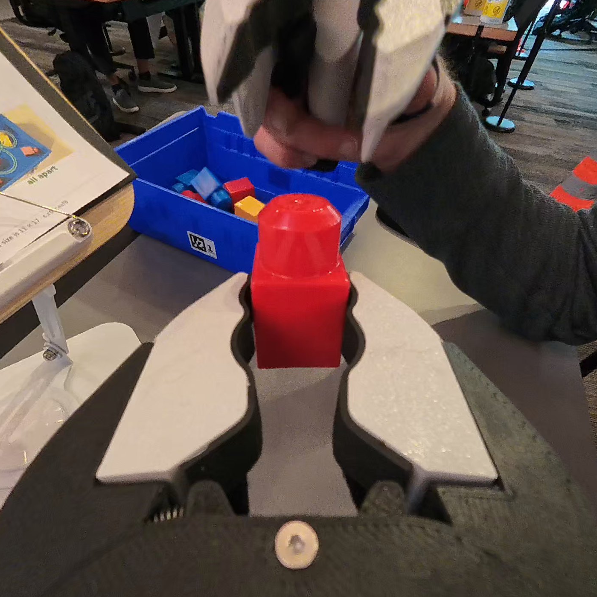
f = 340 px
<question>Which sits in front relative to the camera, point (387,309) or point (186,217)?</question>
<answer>Point (387,309).</answer>
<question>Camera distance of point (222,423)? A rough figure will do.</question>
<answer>3 inches.</answer>
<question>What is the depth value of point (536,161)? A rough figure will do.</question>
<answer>91 inches.</answer>
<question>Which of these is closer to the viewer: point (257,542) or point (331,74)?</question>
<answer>Point (257,542).</answer>
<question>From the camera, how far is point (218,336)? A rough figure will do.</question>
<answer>4 inches.</answer>
